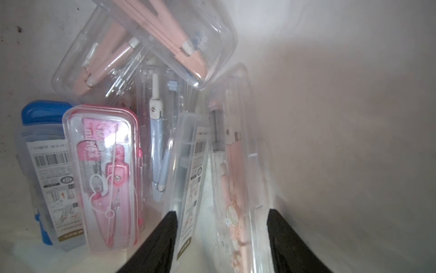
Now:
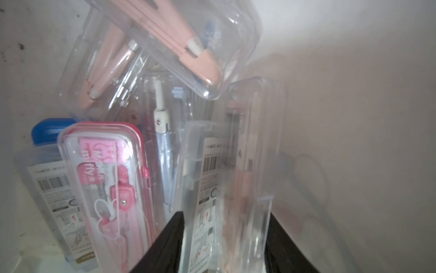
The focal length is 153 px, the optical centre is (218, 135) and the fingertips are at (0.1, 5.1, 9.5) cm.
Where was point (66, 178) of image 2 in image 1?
[62, 156]
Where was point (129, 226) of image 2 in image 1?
[119, 201]
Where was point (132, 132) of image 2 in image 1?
[131, 116]
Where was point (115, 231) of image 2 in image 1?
[106, 205]
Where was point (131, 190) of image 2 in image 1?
[125, 167]
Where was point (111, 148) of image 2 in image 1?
[112, 129]
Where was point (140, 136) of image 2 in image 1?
[137, 120]
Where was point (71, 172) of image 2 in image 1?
[71, 149]
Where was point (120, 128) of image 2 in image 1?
[121, 112]
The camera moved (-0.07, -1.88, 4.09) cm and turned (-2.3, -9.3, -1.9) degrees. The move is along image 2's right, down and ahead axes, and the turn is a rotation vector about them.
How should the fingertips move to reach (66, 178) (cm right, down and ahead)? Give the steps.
Match in image 1: (62, 156)
Lens distortion: small
Corrected for the turn = (62, 156) rotated by (2.3, 9.3, 1.9) degrees = (106, 143)
Disparity in x = 106 - 66 = 40 px
Pixels from centre = 106 - 218 = -112 px
Depth = (focal length * move right - pixels from centre * move ahead) / disparity = (153 * (-0.07) - (-112) * 4.09) / 40 = (-10.71 - (-458.08)) / 40 = 447.37 / 40 = 11.2 cm
Right of the camera ~ -11.2 cm
Down from the camera ~ 3.0 cm
From the fingertips = (right, down, depth) - fingertips = (-11.2, 3.0, 11.2) - (0.1, 5.1, 9.5) = (-11.3, -2.1, 1.7) cm
Between the fingers? no
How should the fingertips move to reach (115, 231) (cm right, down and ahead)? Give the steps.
Match in image 1: (106, 205)
Lens distortion: small
Corrected for the turn = (106, 205) rotated by (2.3, 9.3, 1.9) degrees = (140, 189)
Disparity in y = 189 - 231 = -42 px
Pixels from centre = 189 - 135 = 54 px
Depth = (focal length * move down - pixels from centre * move ahead) / disparity = (153 * (-1.88) - 54 * 4.09) / (-42) = (-287.64 - 220.86) / (-42) = -508.5 / (-42) = 12.1 cm
Right of the camera ~ -8.1 cm
Down from the camera ~ 7.2 cm
From the fingertips = (right, down, depth) - fingertips = (-8.1, 7.2, 12.1) - (0.1, 5.1, 9.5) = (-8.2, 2.1, 2.6) cm
Between the fingers? no
